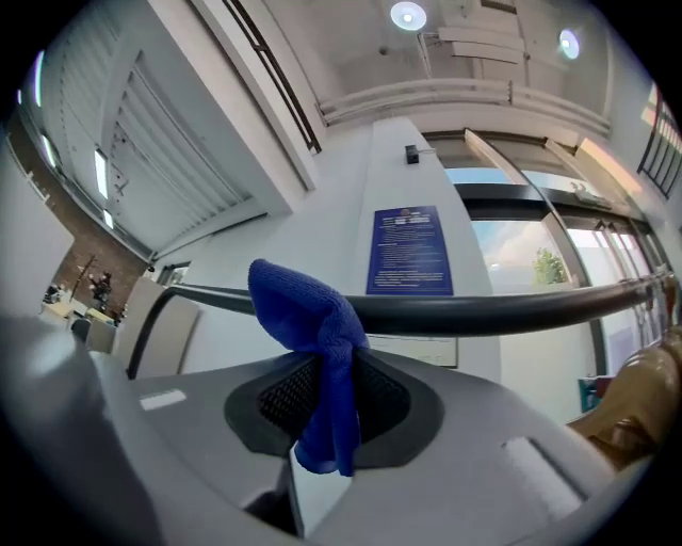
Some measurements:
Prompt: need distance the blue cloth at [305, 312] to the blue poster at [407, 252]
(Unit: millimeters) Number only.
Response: 564

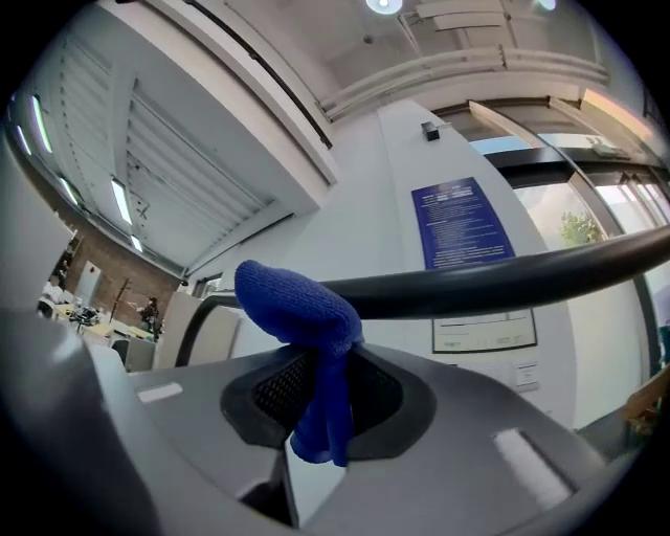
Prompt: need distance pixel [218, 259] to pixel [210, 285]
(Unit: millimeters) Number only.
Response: 1483

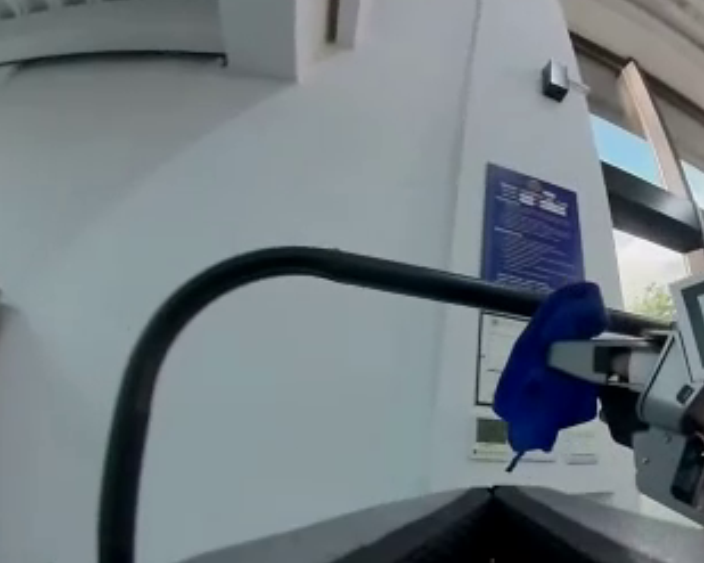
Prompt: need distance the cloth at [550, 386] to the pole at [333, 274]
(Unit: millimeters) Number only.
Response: 188

